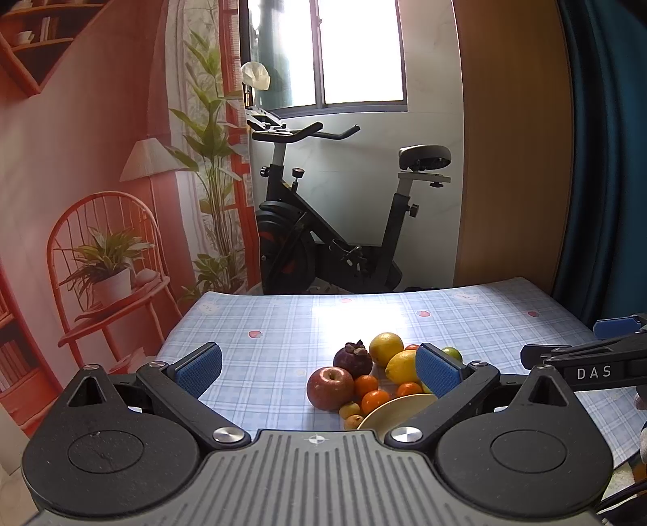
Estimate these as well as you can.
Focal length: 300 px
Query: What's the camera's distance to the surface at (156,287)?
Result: 862 mm
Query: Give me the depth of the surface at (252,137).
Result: 1023 mm
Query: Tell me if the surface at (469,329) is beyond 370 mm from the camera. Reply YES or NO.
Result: YES
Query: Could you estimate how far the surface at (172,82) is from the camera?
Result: 715 mm
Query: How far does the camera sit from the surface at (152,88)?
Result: 671 mm
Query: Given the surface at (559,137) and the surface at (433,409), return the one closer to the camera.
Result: the surface at (433,409)
